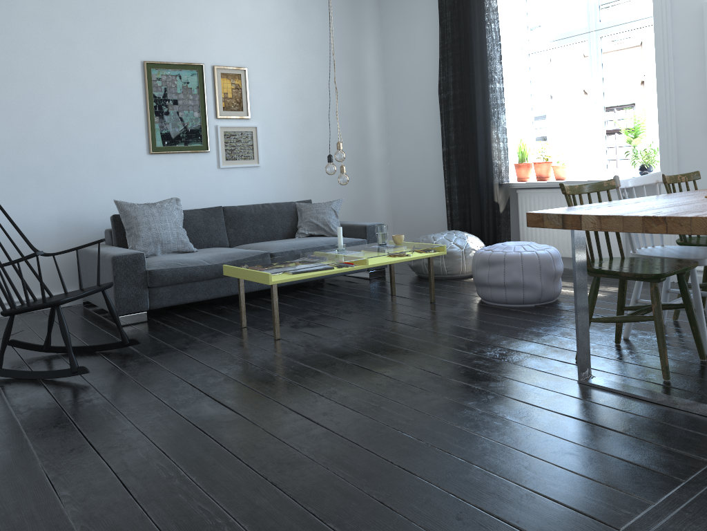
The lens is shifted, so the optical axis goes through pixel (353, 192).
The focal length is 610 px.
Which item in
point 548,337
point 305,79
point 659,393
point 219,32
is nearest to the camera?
point 659,393

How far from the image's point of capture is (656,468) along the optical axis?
179 centimetres

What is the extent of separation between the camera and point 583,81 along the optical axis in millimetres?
5511

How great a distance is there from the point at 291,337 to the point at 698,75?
10.9ft

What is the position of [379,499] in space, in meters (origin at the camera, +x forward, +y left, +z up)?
(1.72, -0.07, -0.86)

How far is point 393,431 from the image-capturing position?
2157mm

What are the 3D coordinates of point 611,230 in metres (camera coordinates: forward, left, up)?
(2.27, -0.96, -0.14)

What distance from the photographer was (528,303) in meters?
3.98

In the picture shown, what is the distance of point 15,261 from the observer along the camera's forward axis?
2.98 m

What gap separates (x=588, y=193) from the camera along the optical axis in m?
2.98

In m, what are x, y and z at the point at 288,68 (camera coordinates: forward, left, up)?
(6.22, 0.66, 1.27)

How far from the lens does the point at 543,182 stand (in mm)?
5306

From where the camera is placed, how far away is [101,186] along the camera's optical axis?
510cm

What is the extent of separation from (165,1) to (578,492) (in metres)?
5.10

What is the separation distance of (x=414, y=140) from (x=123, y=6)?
316 centimetres

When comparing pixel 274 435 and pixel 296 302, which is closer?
pixel 274 435

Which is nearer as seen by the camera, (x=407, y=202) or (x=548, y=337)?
(x=548, y=337)

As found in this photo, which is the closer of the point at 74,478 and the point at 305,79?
the point at 74,478

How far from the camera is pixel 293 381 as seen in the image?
109 inches

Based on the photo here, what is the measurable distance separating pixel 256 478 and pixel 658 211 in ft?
5.60

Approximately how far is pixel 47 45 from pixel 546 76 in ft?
14.4

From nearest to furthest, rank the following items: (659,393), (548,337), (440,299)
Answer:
1. (659,393)
2. (548,337)
3. (440,299)

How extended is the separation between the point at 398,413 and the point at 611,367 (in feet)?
3.43
